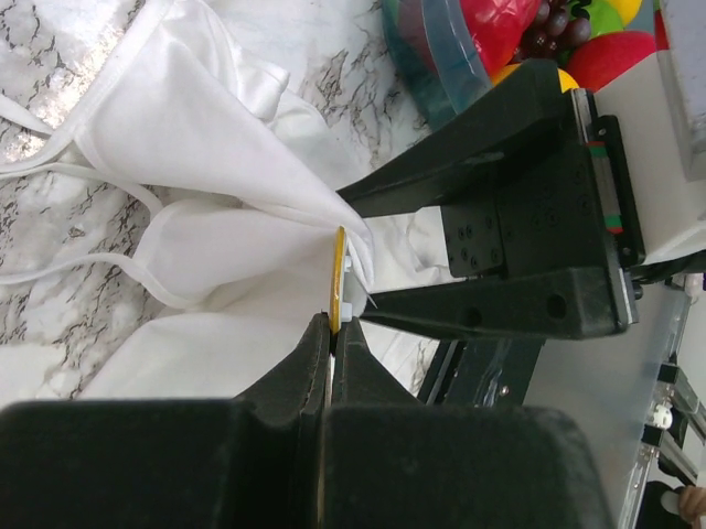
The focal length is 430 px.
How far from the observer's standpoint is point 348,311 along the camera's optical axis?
136 millimetres

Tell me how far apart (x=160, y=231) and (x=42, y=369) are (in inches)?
3.35

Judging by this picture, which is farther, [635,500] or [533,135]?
[635,500]

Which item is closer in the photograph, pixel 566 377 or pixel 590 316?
pixel 590 316

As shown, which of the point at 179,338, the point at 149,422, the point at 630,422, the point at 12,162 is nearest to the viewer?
the point at 149,422

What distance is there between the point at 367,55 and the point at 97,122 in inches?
7.62

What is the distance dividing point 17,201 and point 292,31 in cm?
18.4

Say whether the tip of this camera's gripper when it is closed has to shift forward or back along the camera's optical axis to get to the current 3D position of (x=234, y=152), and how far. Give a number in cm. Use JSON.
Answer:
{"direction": "forward", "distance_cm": 3.9}

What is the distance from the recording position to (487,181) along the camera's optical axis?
17.9 centimetres

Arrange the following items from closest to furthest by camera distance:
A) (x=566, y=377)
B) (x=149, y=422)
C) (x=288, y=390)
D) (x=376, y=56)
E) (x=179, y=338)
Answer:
(x=149, y=422)
(x=288, y=390)
(x=179, y=338)
(x=376, y=56)
(x=566, y=377)

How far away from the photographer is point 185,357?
0.772 ft

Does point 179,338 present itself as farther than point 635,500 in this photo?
No

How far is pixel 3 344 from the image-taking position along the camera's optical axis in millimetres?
193

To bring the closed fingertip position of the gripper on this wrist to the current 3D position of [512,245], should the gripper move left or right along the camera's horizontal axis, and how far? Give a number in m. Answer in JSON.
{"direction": "right", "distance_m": 0.068}

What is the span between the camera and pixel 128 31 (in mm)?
203

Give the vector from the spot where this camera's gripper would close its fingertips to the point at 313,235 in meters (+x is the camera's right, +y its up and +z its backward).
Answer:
(-0.011, 0.033, -0.026)

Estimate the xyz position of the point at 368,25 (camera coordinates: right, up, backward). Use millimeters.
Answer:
(9, 177, -312)

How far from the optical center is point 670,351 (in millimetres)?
767

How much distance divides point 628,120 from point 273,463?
143mm

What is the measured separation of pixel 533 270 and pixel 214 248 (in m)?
0.136

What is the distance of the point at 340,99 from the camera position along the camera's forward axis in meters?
0.299

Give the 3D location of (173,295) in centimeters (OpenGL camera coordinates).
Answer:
(-9.2, -1.3, -21.8)

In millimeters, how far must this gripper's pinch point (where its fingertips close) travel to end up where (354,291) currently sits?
13

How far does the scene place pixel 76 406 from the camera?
0.034 metres

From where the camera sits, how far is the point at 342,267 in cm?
13.7

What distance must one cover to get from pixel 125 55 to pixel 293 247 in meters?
0.124

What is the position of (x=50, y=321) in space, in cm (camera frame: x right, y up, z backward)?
(-14.6, -2.5, -20.3)
